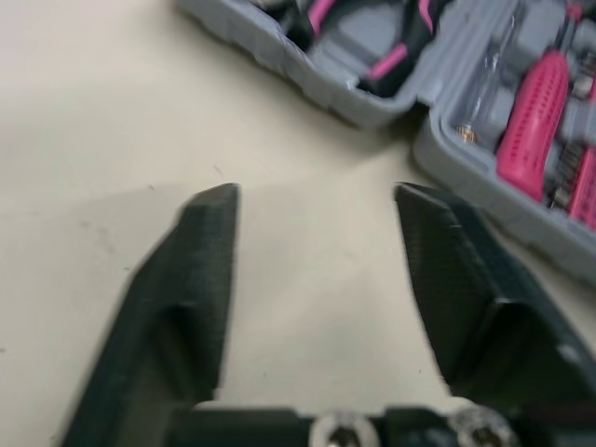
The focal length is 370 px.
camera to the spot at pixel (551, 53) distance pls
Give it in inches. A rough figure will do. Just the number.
7
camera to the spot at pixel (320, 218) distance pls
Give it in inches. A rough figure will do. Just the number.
6
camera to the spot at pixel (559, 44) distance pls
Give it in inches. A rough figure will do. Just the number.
7
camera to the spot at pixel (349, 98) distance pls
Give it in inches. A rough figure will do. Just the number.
5
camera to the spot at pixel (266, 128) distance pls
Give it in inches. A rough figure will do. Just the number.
6
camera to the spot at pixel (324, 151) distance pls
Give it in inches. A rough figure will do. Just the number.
6
